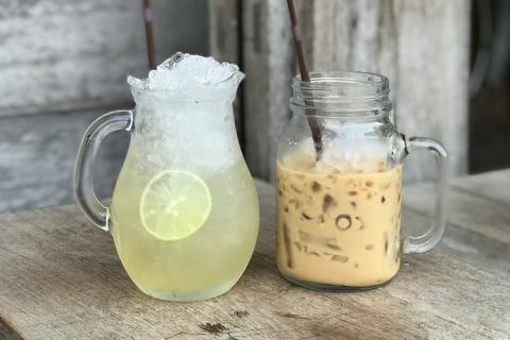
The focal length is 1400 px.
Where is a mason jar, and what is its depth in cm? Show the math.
Location: (346, 184)
Edges: (344, 71), (346, 288)
Size in the image = sqrt((346 - 344)**2 + (288 - 71)**2) = 217 px
Real size ~ 13.7 cm
Distance from the camera = focal length * real size / size in the image = 1400 * 13.7 / 217 = 88.4 cm
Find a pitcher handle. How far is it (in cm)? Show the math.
Location: (87, 163)
Edges: (86, 216), (107, 113)
Size in the image = sqrt((107 - 86)**2 + (216 - 113)**2) = 105 px
Real size ~ 6.6 cm
Distance from the camera = focal length * real size / size in the image = 1400 * 6.6 / 105 = 88.0 cm
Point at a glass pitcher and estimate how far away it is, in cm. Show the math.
Location: (176, 191)
Edges: (164, 91), (189, 300)
Size in the image = sqrt((189 - 164)**2 + (300 - 91)**2) = 210 px
Real size ~ 12.8 cm
Distance from the camera = focal length * real size / size in the image = 1400 * 12.8 / 210 = 85.3 cm
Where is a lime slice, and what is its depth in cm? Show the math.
Location: (174, 205)
Edges: (147, 231), (201, 179)
Size in the image = sqrt((201 - 147)**2 + (231 - 179)**2) = 75 px
Real size ~ 4.5 cm
Distance from the camera = focal length * real size / size in the image = 1400 * 4.5 / 75 = 84.0 cm
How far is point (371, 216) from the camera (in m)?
0.87
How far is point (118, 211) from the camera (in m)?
0.86
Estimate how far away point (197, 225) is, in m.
0.84
